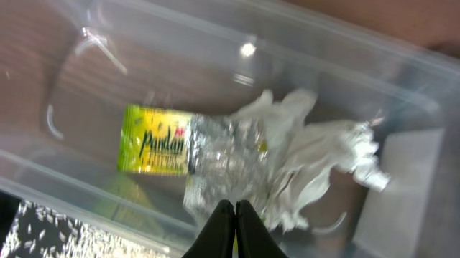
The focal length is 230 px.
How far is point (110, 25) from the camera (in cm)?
22.9
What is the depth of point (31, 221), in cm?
20.1
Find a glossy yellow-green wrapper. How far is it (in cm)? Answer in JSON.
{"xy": [155, 130], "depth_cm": 19.7}
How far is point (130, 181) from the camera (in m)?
0.207
